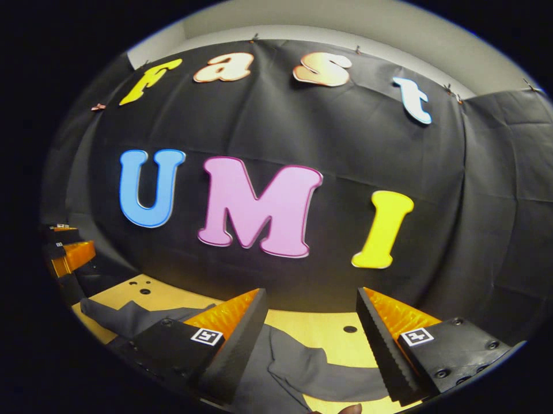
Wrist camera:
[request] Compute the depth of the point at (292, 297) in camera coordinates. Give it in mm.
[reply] about 608 millimeters
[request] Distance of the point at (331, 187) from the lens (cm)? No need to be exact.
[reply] about 52 centimeters
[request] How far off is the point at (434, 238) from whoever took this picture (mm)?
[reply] about 517 millimeters
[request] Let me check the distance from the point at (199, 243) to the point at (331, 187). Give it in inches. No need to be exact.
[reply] about 19 inches
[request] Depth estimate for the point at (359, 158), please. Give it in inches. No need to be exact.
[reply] about 20 inches
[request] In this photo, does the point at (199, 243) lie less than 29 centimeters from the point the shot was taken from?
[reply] nope
